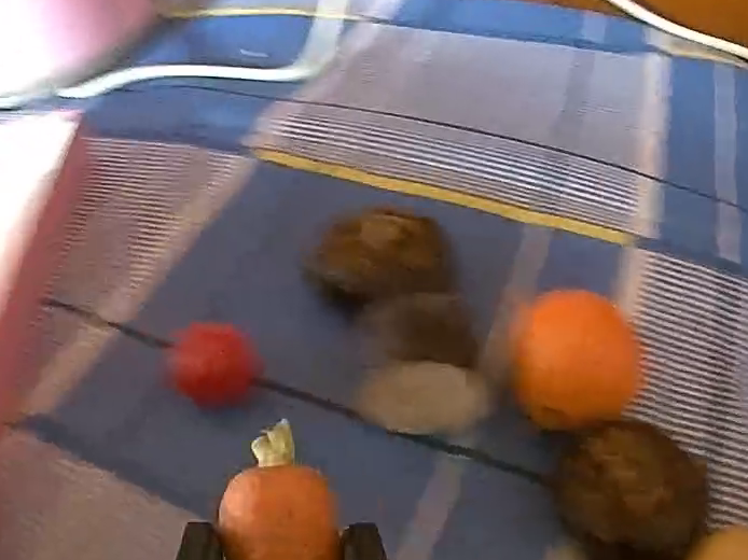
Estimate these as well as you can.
Pushing the carrot to the small red tomato located at (212, 364) moves it, in depth from the camera, farther
For horizontal centring in the image, the dark brown round fruit located at (631, 495) has to move to the left.
If the robot picked up the dark brown round fruit located at (631, 495), it would carry it to the carrot by moving it to the left in the frame.
To place the small red tomato located at (212, 364) at the dark brown round fruit located at (631, 495), the robot would have to move it horizontally to the right in the image.
